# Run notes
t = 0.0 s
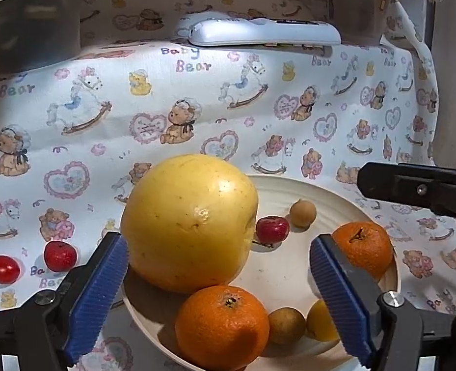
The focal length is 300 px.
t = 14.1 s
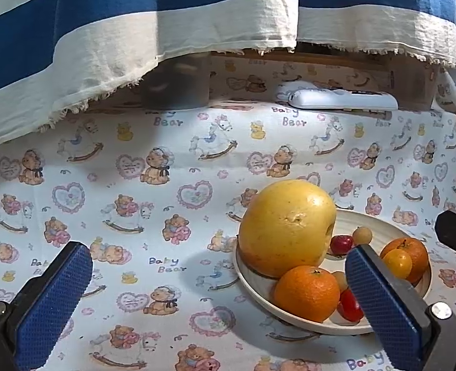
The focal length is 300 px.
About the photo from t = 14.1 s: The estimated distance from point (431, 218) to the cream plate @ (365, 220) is 7 inches.
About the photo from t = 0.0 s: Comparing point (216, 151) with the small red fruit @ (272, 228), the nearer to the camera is the small red fruit @ (272, 228).
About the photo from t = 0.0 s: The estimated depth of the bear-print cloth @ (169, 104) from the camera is 9 inches.
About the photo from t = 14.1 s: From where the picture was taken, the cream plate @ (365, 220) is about 13 inches away.
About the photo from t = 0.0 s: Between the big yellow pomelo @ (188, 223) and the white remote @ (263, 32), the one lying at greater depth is the white remote.
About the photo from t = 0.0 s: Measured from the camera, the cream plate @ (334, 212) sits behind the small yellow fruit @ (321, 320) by 4 inches.
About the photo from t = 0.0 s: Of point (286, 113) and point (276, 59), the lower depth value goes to point (276, 59).
